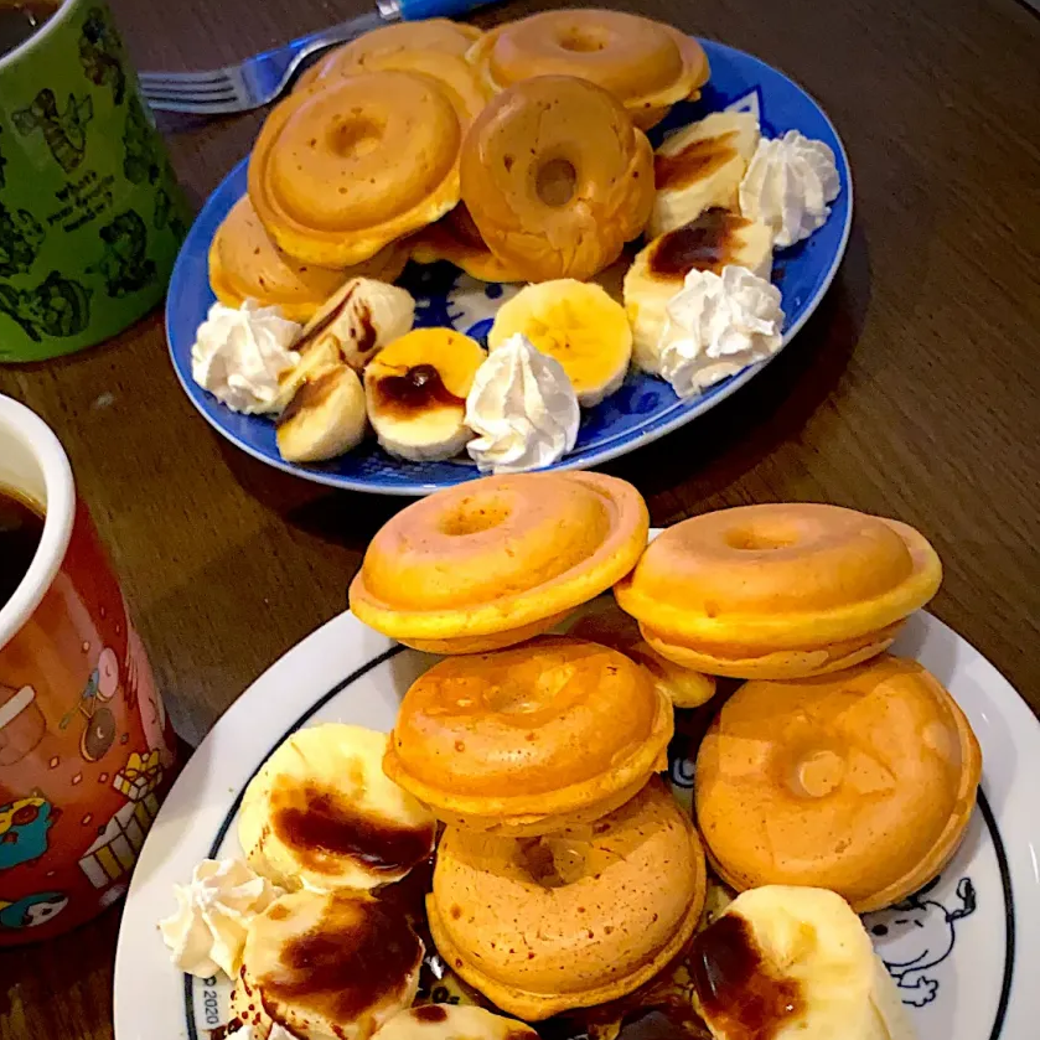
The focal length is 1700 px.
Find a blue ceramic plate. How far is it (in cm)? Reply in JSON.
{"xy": [480, 301], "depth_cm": 54.0}
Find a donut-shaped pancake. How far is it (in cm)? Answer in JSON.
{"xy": [780, 589], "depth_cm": 35.8}
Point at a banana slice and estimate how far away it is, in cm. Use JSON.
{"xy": [815, 1020], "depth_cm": 35.0}
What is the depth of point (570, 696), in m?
0.37
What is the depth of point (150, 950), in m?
0.39
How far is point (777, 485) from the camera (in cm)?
48.1
